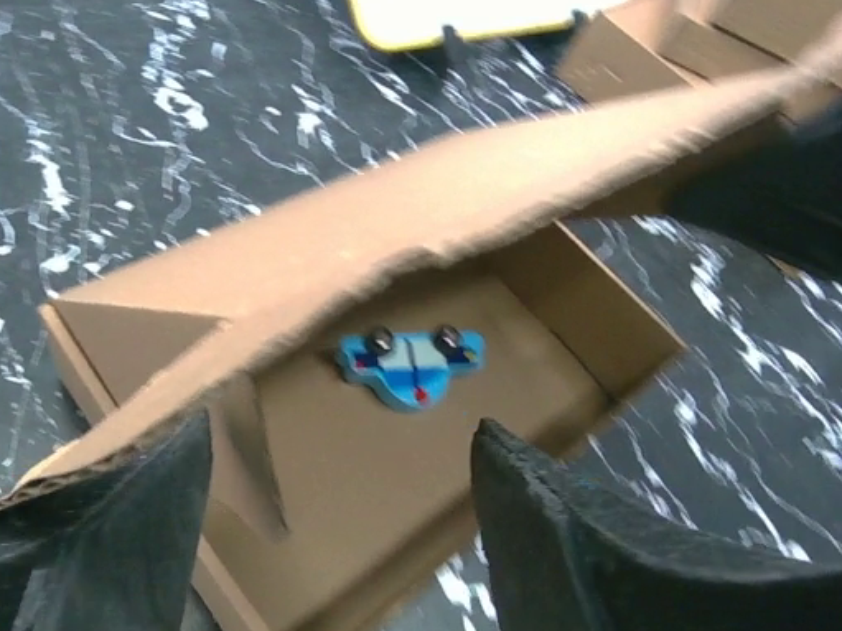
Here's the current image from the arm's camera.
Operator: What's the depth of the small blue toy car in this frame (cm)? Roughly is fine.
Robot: About 34 cm.
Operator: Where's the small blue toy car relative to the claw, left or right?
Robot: Hmm, right.
